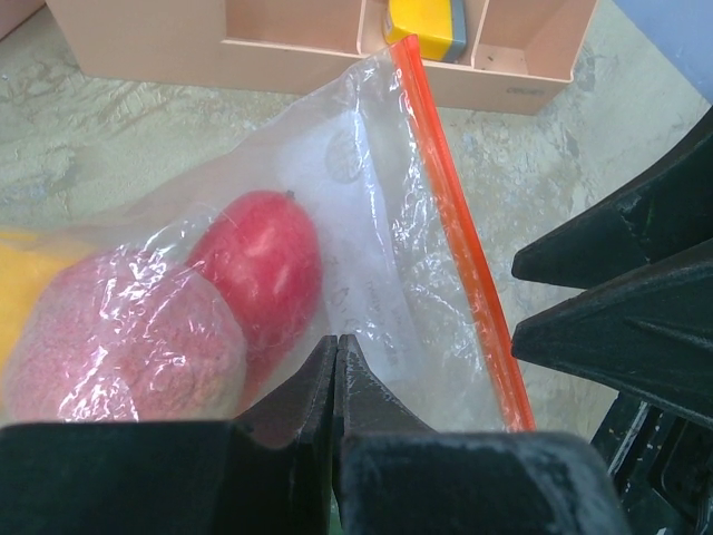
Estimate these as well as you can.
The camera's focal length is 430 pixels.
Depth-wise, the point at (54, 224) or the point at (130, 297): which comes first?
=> point at (130, 297)
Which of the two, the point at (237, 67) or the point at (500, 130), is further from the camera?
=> point at (500, 130)
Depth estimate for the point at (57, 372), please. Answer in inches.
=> 5.5
